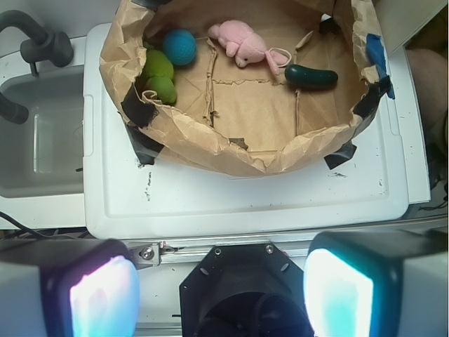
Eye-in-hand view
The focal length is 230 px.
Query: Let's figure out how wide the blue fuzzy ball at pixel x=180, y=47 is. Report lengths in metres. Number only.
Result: 0.041
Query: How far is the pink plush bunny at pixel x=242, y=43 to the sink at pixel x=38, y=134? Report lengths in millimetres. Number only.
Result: 351
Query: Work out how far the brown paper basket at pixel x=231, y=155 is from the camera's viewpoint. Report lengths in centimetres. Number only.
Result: 17.0
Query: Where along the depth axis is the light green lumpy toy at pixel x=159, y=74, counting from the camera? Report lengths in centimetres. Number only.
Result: 26.8
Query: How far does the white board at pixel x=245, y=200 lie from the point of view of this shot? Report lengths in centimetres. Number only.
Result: 28.3
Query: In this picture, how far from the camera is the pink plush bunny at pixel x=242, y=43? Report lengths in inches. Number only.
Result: 10.7
